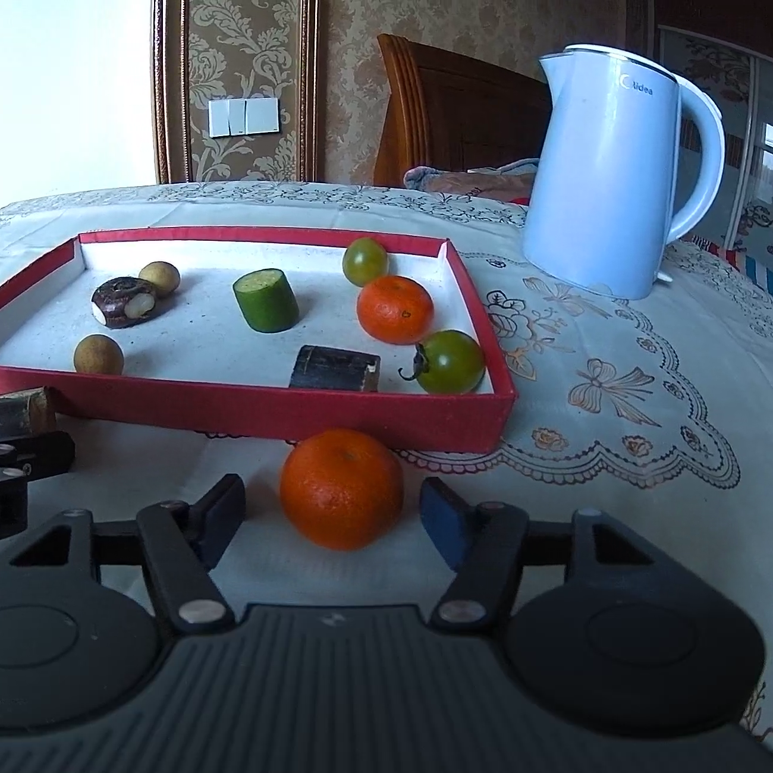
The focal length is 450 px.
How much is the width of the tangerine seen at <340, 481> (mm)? roughly 37 millimetres
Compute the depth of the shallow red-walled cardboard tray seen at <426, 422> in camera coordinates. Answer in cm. 17.7 centimetres from the camera.
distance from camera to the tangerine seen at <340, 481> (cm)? Close to 12.3 centimetres.
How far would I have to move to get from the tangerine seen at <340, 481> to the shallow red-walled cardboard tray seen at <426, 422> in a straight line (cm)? Looks like 6.6 centimetres.
